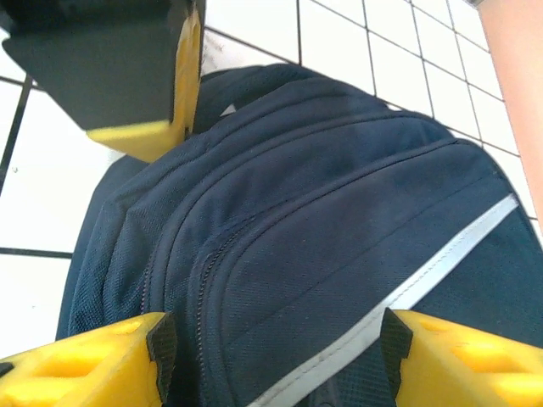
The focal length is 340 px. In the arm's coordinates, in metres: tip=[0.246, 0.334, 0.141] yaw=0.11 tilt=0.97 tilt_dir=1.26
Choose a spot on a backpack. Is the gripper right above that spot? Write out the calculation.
Backpack: pixel (316, 208)
Where the gripper would land: (236, 333)
Error right in the picture ≈ 0.035 m
Error up in the picture ≈ 0.051 m
Picture right, in the arm's axes = (cos(yaw), sin(yaw)) = (cos(0.11), sin(0.11)) = (0.994, 0.110)
Picture up, in the arm's axes = (-sin(yaw), cos(yaw)) = (-0.110, 0.994)
Move = error right × picture right + error up × picture up = 0.035 × (0.994, 0.110) + 0.051 × (-0.110, 0.994) = (0.029, 0.055) m
New position = tip + move = (0.246, 0.334) + (0.029, 0.055) = (0.275, 0.389) m
Distance to move = √(0.029² + 0.055²) = 0.062 m
Lined up (within 0.02 m)? 0.062 ≥ 0.02, so no
